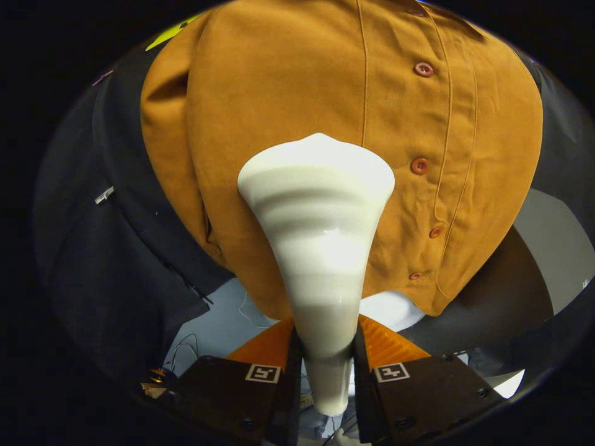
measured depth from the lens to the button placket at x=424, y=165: 0.129 m
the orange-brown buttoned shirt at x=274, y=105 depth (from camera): 0.116 m
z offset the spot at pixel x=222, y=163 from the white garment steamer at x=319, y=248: 0.043 m
